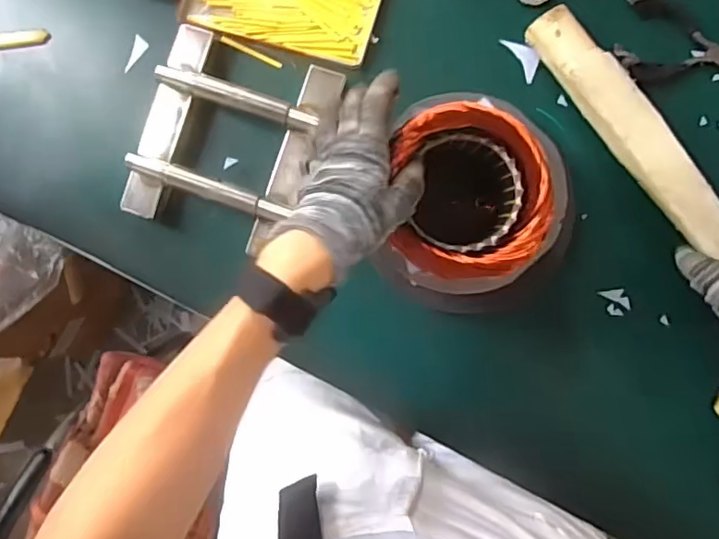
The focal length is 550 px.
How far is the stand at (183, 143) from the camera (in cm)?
54.7
